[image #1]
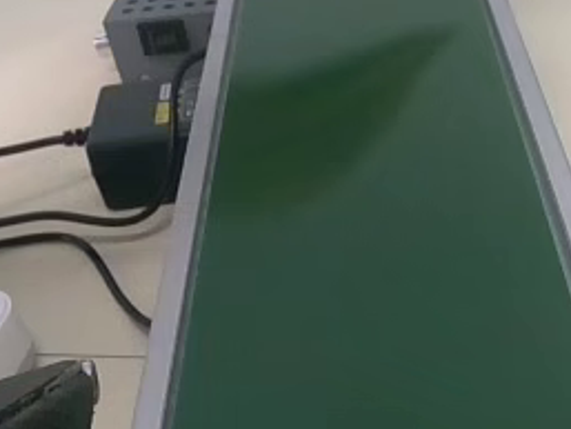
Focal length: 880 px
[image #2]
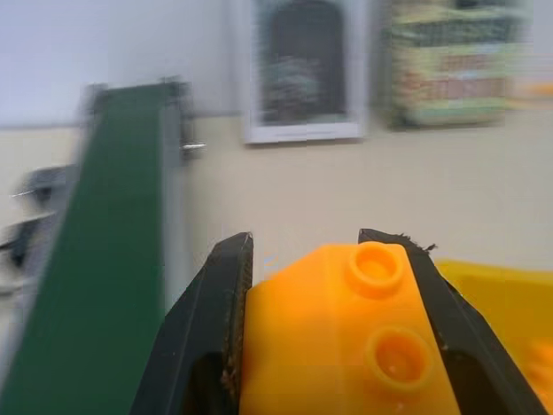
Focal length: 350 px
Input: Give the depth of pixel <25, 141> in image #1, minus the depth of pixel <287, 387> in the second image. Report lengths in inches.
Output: 14.3 inches
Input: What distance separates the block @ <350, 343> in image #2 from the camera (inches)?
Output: 2.4 inches
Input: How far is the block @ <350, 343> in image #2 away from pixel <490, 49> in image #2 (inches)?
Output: 23.6 inches
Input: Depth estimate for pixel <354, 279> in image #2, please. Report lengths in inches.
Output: 2.7 inches
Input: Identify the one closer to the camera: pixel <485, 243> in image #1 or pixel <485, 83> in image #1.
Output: pixel <485, 243> in image #1
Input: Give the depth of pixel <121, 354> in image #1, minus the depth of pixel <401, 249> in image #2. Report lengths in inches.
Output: 9.0 inches
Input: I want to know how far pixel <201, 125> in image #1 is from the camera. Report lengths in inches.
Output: 10.0 inches
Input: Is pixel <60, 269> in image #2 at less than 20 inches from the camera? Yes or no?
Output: yes
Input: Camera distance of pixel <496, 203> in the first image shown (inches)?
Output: 8.4 inches
